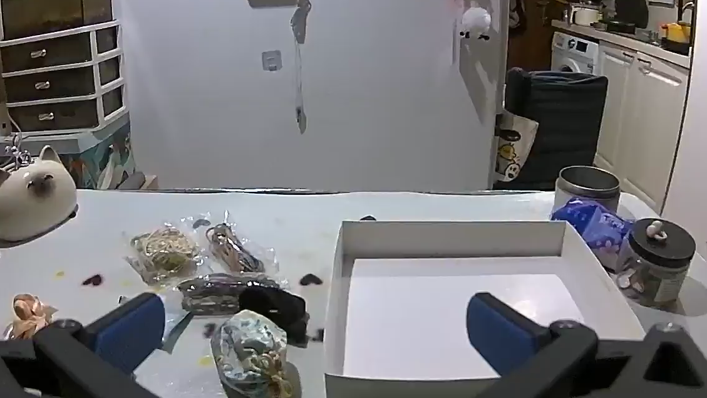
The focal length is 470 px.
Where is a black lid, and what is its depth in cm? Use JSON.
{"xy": [656, 259], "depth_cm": 44.9}
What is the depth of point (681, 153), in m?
1.636
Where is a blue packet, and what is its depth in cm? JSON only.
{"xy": [595, 222], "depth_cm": 56.3}
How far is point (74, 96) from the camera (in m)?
1.156
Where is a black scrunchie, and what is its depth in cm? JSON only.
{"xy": [275, 303], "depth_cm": 47.7}
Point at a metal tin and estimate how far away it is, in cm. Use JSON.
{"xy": [588, 187], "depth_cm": 64.4}
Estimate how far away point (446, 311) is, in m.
0.505
